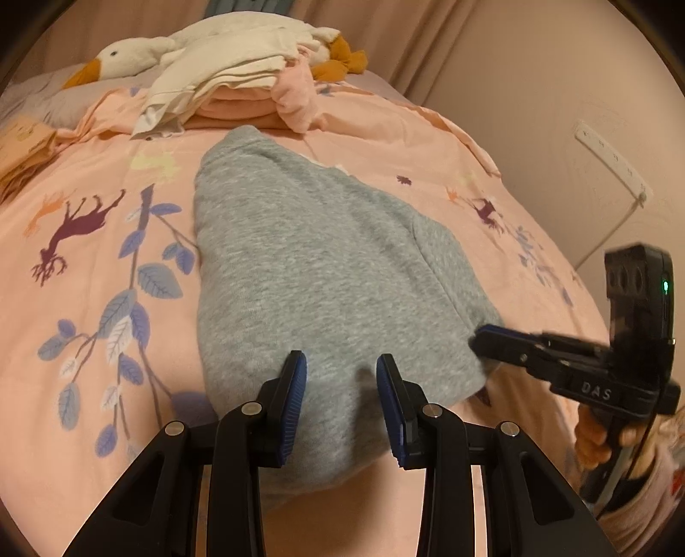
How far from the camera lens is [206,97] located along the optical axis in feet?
0.853

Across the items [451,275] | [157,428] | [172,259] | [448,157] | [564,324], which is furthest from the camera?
[448,157]

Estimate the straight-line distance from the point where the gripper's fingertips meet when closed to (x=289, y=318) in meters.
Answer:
0.034

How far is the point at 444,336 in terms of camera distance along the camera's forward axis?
0.538 feet

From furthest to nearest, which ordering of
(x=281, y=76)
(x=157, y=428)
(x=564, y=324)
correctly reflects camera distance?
(x=564, y=324) → (x=281, y=76) → (x=157, y=428)

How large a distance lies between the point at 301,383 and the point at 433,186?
420 millimetres

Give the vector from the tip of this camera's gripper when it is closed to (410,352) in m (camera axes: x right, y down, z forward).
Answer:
(0.040, -0.001, 0.016)

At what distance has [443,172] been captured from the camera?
0.488m

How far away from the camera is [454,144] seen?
56.1 centimetres

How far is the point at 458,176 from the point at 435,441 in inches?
22.89

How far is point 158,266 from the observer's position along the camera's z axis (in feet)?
0.520

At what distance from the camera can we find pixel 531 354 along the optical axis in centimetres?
13.2

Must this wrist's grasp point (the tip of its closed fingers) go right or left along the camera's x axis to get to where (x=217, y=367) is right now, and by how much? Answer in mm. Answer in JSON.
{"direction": "left", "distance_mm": 63}

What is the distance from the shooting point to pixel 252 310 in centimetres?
12.3

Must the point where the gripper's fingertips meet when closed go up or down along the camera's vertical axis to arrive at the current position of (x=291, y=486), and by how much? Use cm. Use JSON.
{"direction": "down", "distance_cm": 4.8}

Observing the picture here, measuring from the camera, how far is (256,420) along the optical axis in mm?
71

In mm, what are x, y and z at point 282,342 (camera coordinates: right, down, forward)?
(-28, 23, 120)

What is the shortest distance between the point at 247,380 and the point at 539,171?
50.77 inches

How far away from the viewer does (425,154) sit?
0.501 meters

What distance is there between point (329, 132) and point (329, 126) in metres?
0.013

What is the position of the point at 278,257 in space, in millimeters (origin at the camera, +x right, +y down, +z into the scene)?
(-35, -20, 142)

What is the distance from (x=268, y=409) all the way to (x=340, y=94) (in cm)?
57.7

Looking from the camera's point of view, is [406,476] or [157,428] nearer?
[157,428]

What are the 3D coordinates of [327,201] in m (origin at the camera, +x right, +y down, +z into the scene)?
(-0.011, -0.071, 0.194)

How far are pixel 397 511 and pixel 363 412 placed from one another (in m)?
0.074

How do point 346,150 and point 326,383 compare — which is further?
point 346,150

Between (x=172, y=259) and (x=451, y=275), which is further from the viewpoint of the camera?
(x=451, y=275)
